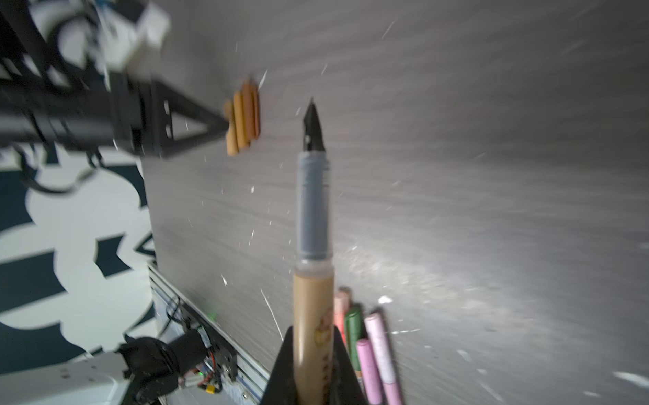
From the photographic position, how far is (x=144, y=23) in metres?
0.220

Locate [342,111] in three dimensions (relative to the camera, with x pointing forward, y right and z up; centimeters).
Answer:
(20.7, 1.5, 7.5)

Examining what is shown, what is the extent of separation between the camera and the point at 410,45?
6.57 inches

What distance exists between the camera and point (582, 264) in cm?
13.3

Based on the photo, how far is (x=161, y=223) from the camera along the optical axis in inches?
20.96

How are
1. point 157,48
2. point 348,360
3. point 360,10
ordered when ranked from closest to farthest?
point 348,360, point 360,10, point 157,48

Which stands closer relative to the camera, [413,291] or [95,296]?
[413,291]

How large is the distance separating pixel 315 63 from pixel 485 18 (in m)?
0.130

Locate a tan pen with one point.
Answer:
(313, 217)

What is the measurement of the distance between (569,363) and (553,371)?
0.010 metres

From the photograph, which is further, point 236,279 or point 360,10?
point 236,279

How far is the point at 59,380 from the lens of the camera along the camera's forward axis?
27.5cm

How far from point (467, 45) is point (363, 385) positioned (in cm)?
27.7

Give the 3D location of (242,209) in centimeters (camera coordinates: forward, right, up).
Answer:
(32.5, -11.8, -1.0)

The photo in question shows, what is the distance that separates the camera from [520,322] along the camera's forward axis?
154 mm

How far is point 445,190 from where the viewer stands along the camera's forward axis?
0.552 feet

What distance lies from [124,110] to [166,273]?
0.502 meters

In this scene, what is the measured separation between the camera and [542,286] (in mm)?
145
